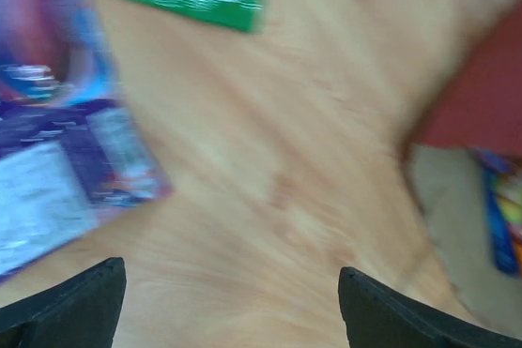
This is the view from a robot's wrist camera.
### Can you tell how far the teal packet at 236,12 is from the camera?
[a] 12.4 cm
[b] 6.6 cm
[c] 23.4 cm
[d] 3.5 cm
c

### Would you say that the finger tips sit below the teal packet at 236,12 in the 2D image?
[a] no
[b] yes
b

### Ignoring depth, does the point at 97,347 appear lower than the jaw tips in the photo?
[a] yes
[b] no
a

